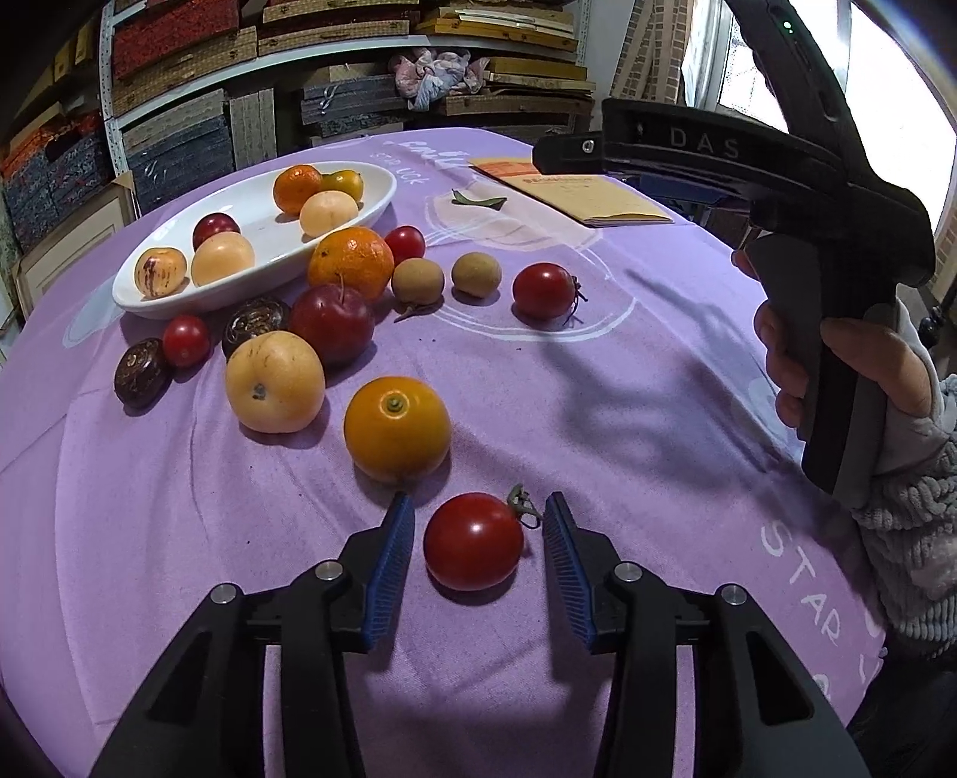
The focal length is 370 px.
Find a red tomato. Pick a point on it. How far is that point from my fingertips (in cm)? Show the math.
Where the fingertips would meet: at (479, 503), depth ≈ 13.1 cm
Red tomato: at (473, 541), depth ≈ 9.6 cm
Ahead = object depth − fingertip depth = 9.6 − 13.1 = -3.5 cm
Right of the fingertips ≈ -0.2 cm
Down from the fingertips ≈ 0.2 cm
Total distance = √(ahead² + right² + down²) = √((-3.5)² + (-0.2)² + 0.2²) = 3.5 cm
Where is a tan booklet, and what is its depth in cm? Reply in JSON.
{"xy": [596, 201], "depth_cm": 32.1}
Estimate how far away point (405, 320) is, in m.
0.192
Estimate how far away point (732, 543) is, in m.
0.121
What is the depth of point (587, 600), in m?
0.067
